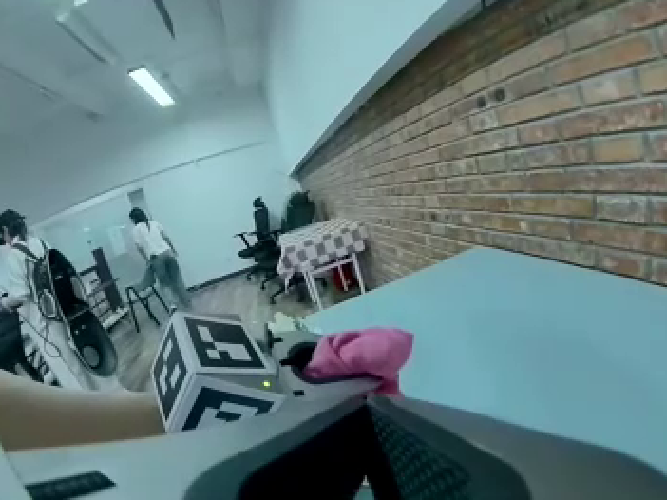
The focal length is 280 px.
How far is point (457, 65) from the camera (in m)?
0.731
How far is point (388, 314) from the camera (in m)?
0.655
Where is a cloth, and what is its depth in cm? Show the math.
Position in the image: (377, 352)
Edges: (317, 347), (404, 364)
Span in the image = √((404 - 317)² + (364 - 347)²) = 89 px
Real span ≈ 8.7 cm
Distance from the camera = focal length · real span / span in the image = 280 · 8.7 / 89 = 27.4 cm
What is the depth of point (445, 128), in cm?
88.7
